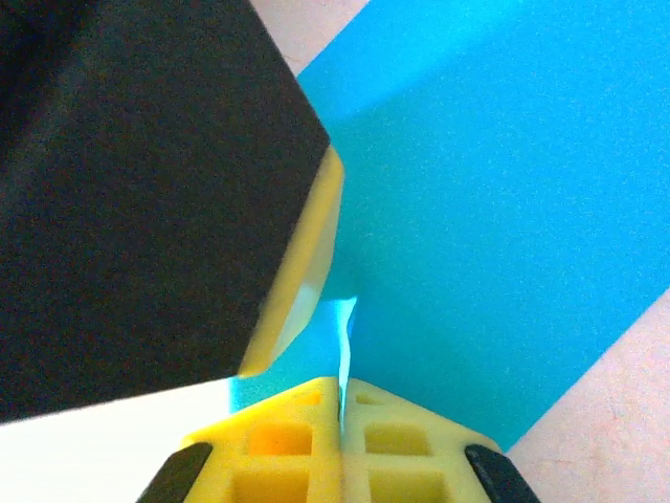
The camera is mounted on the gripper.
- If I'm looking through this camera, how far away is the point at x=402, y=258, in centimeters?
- About 9.9 cm.
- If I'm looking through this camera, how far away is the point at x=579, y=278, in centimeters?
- About 9.2 cm.
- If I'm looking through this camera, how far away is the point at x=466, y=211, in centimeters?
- About 9.8 cm.
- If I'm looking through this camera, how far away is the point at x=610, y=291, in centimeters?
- About 9.0 cm.
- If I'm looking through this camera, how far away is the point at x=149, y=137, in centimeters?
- About 4.2 cm.
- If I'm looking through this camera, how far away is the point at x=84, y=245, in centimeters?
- About 3.9 cm.
